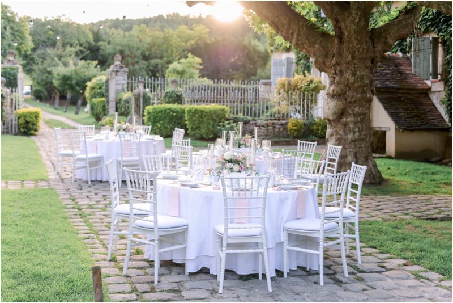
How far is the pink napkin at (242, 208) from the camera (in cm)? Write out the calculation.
Endpoints: (242, 196), (241, 223)
Real size ~ 26.6 cm
Size in the image = sqrt((242 - 241)**2 + (223 - 196)**2) = 27 px
Focal length ~ 560 px
Depth = focal length * real size / size in the image = 560 * 26.6 / 27 = 551.7 cm
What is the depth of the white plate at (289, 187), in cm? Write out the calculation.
Endpoints: (279, 187), (297, 187)
Real size ~ 19.5 cm
Size in the image = 297 - 279 = 18 px
Depth = focal length * real size / size in the image = 560 * 19.5 / 18 = 606.7 cm
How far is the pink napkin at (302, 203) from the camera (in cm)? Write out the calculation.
Endpoints: (302, 188), (300, 218)
Real size ~ 30.5 cm
Size in the image = sqrt((302 - 300)**2 + (218 - 188)**2) = 30 px
Depth = focal length * real size / size in the image = 560 * 30.5 / 30 = 569.3 cm
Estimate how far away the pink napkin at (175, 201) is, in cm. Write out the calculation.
Endpoints: (174, 186), (173, 216)
Real size ~ 31.5 cm
Size in the image = sqrt((174 - 173)**2 + (216 - 186)**2) = 30 px
Depth = focal length * real size / size in the image = 560 * 31.5 / 30 = 588.0 cm
